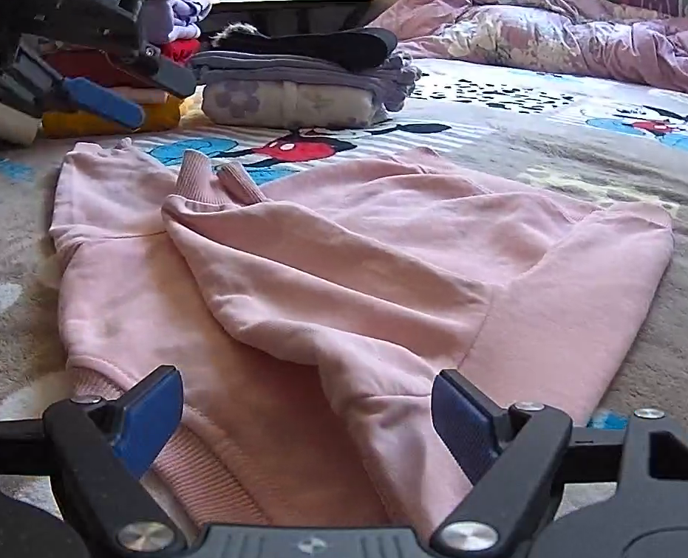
distance camera to pixel (36, 215): 378 mm.
viewer distance to pixel (584, 300): 231 mm.
depth to pixel (329, 413): 193 mm.
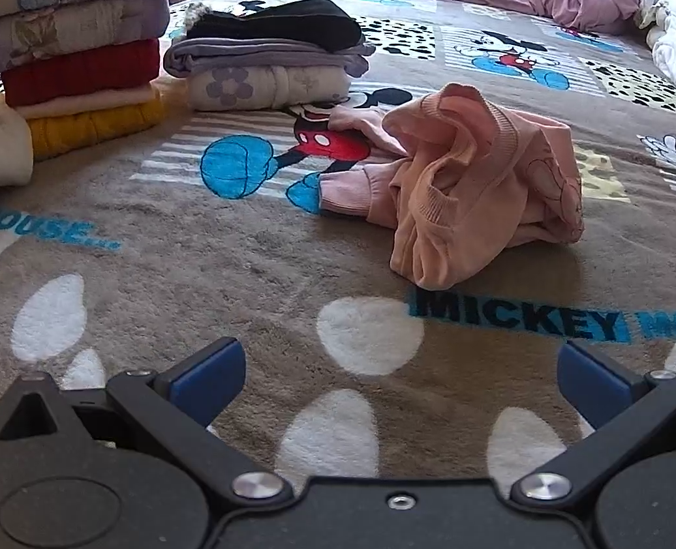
distance camera to pixel (126, 57): 461 mm.
viewer distance to pixel (496, 215): 354 mm.
depth to pixel (649, 419): 72 mm.
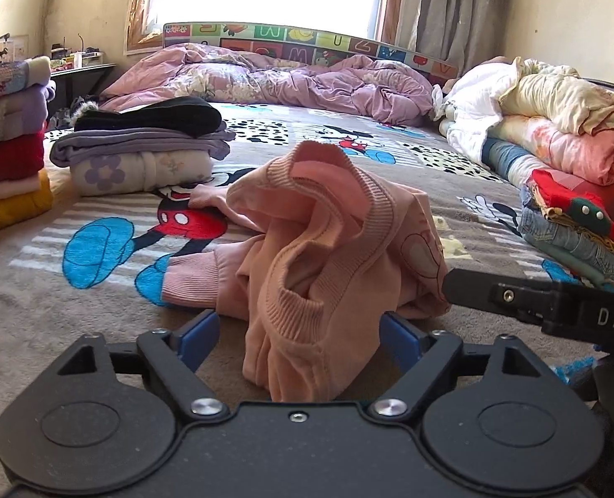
distance camera to pixel (488, 111): 859 mm.
viewer distance to pixel (449, 155): 899 mm.
depth to pixel (126, 273): 241 mm.
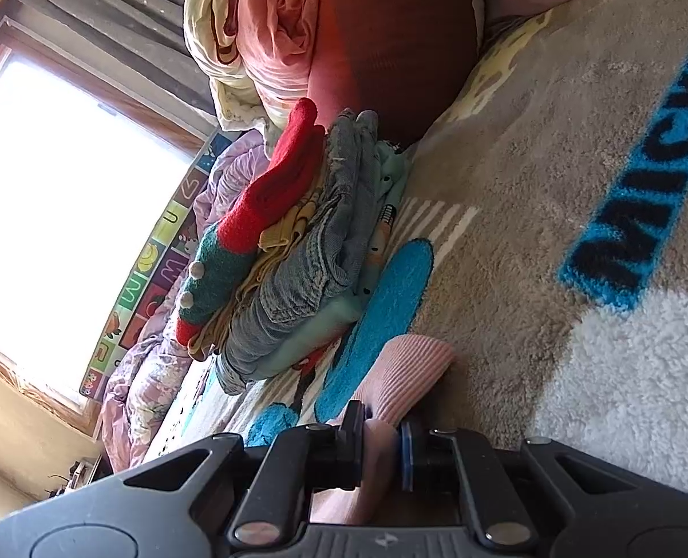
distance camera to pixel (495, 547): 48 mm.
viewer distance to pixel (428, 326): 178 mm.
depth to pixel (363, 106): 392 mm.
